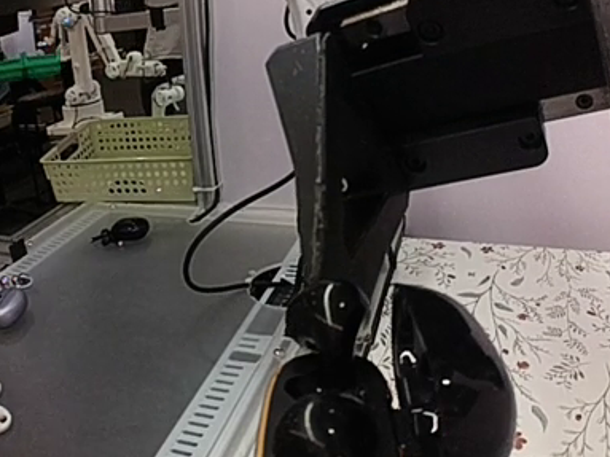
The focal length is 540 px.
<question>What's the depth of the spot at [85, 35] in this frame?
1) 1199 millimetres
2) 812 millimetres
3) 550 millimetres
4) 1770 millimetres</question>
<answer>1) 1199 millimetres</answer>
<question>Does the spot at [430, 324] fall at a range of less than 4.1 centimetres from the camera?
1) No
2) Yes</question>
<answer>1) No</answer>
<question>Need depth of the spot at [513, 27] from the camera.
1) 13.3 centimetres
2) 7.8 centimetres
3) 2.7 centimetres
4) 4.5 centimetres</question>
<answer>1) 13.3 centimetres</answer>
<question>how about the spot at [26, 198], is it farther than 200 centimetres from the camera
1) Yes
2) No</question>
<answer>1) Yes</answer>
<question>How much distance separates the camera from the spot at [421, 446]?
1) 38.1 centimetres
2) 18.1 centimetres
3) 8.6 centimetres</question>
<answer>3) 8.6 centimetres</answer>
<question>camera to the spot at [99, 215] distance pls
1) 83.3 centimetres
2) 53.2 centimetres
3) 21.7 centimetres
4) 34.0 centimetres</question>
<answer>1) 83.3 centimetres</answer>
